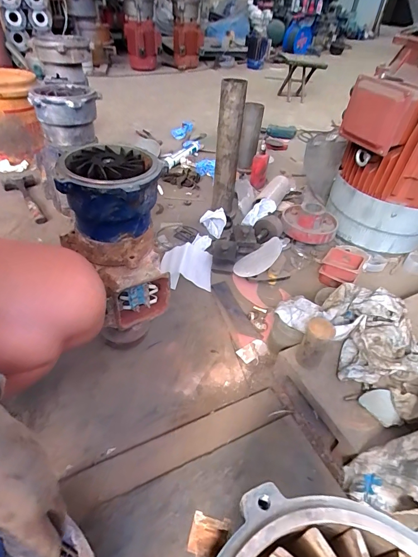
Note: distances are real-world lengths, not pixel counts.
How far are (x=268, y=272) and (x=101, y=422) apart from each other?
1.922ft

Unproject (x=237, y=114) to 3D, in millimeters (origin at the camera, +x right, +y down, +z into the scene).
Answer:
(85, -493, 1019)

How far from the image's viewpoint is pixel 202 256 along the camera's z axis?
103.3 centimetres

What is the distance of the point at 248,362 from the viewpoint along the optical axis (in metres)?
0.800

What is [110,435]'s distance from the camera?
65.8 cm

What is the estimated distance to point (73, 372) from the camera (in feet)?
2.438

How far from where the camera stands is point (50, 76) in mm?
1237

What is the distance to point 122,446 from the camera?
0.642 meters

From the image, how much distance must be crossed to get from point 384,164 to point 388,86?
19.3 centimetres

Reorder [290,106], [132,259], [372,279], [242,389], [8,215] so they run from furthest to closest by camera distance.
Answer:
1. [290,106]
2. [8,215]
3. [372,279]
4. [242,389]
5. [132,259]

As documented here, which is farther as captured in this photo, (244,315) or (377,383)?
(244,315)

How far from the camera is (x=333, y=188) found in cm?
115.9

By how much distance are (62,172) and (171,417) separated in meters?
0.498

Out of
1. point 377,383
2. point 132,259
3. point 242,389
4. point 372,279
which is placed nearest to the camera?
point 132,259

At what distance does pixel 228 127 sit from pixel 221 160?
0.104 m

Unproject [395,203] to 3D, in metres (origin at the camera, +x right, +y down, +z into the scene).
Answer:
(0.562, -0.227, 1.018)

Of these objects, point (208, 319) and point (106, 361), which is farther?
point (208, 319)

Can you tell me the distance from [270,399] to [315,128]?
1.811 metres

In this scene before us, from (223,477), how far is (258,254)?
631 millimetres

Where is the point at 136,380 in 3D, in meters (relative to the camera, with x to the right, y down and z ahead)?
(-0.161, 0.225, 0.750)

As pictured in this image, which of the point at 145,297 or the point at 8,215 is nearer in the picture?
the point at 145,297

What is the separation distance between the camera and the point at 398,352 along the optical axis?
0.699m

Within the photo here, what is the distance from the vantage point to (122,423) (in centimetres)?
67.9
